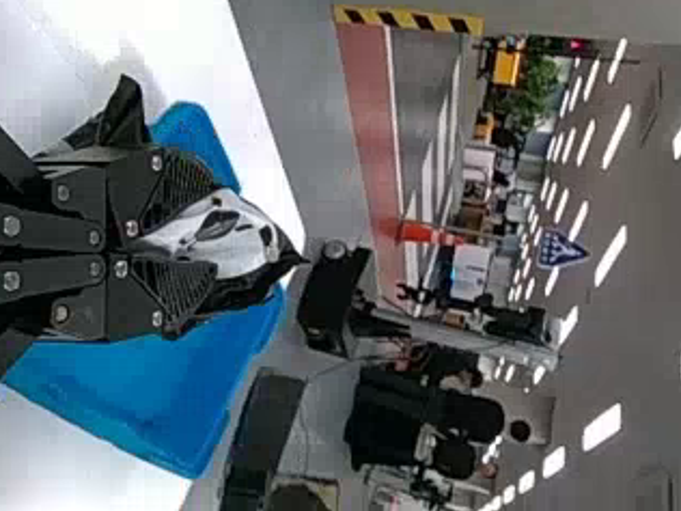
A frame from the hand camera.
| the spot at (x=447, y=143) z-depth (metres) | 7.31 |
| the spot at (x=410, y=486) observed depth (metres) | 6.35 |
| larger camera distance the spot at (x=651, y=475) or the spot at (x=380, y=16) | spot at (x=651, y=475) |
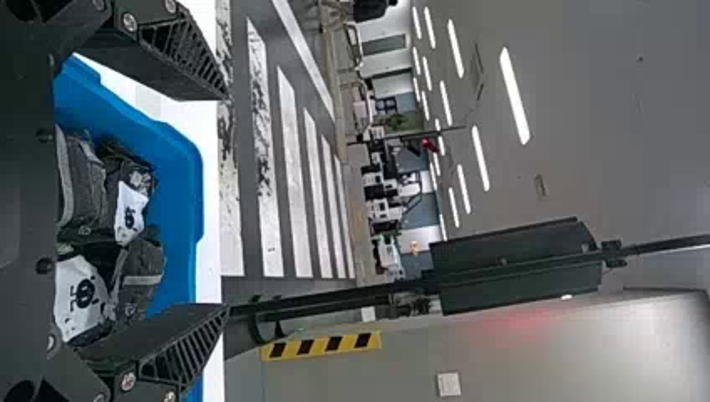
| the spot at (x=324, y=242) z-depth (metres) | 4.70 |
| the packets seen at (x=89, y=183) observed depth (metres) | 0.30 |
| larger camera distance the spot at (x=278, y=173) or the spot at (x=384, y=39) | spot at (x=384, y=39) |
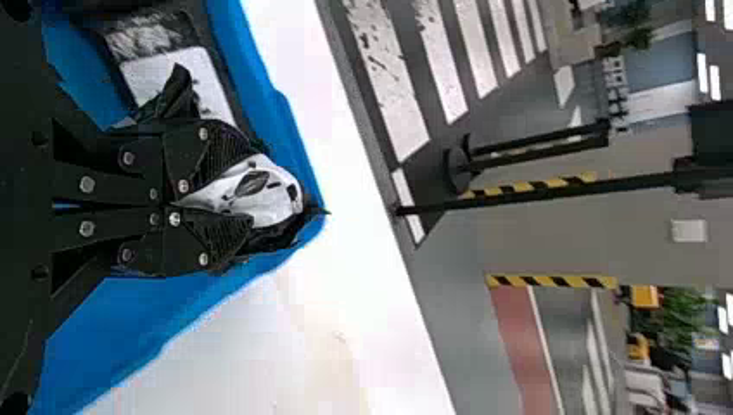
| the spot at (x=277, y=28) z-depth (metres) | 0.40 |
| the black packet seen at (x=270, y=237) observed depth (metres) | 0.27 |
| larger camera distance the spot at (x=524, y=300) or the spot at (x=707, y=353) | spot at (x=707, y=353) |
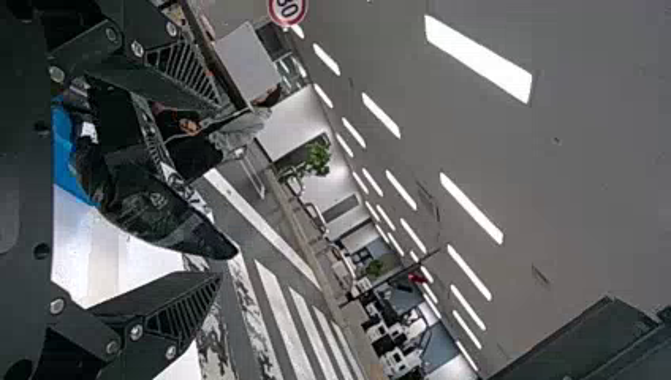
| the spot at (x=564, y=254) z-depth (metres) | 3.36 |
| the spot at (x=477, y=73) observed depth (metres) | 3.07 |
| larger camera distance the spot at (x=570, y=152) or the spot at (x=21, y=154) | spot at (x=570, y=152) |
